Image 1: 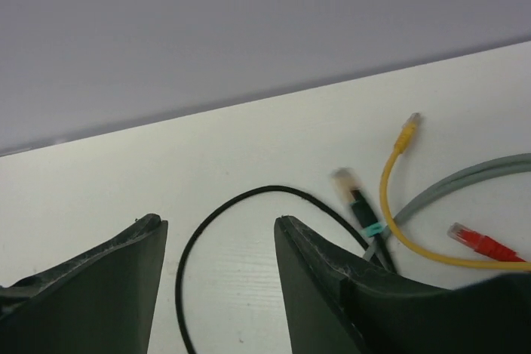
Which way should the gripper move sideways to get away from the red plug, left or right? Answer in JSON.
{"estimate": "left"}
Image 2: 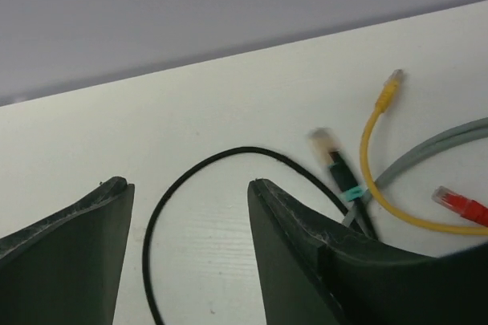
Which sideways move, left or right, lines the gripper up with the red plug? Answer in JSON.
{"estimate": "right"}
